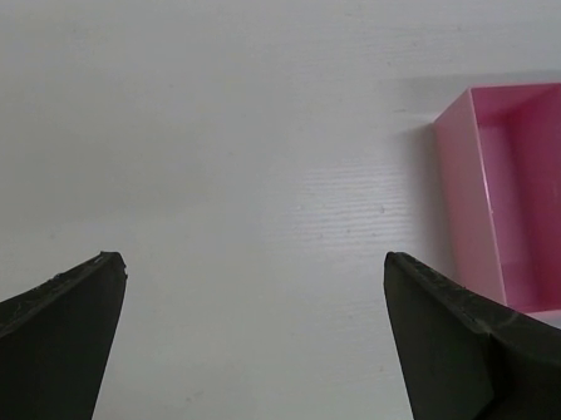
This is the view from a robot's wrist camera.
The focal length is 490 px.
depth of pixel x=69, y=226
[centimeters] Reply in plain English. Looking through the camera, pixel x=69, y=226 is about 38.4 centimeters away.
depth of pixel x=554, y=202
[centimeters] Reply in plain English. Looking through the camera, pixel x=554, y=202 is about 37.6 centimeters away.
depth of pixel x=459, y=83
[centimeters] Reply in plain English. Looking through the camera, pixel x=459, y=83 is about 43.3 centimeters away.
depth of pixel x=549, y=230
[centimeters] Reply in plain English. Looking through the camera, pixel x=549, y=230 is about 38.5 centimeters away.
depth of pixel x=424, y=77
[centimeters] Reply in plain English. Looking through the camera, pixel x=424, y=77 is about 43.2 centimeters away.
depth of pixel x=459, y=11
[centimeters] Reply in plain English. Looking through the camera, pixel x=459, y=11 is about 44.6 centimeters away.
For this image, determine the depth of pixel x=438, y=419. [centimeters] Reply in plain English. In this image, the depth of pixel x=438, y=419 is roughly 10.4 centimeters.
